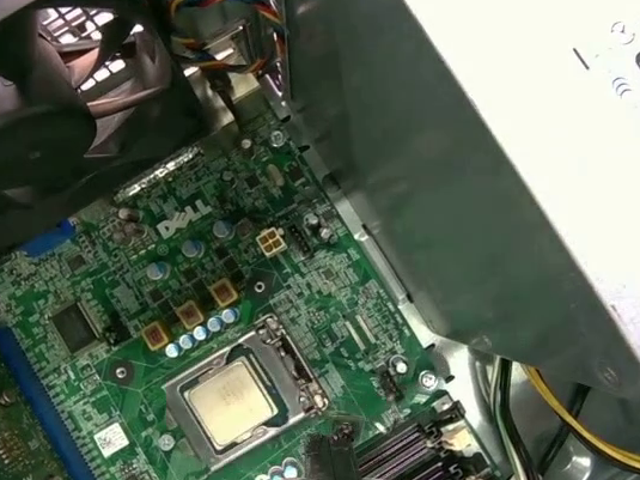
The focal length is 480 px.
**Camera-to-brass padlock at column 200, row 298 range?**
I can't see the brass padlock here.

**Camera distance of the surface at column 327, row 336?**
Roughly 219 mm

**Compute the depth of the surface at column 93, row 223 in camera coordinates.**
Roughly 219 mm

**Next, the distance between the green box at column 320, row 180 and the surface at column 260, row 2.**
The camera can't see the green box from here.

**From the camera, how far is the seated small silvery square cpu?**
Roughly 209 mm

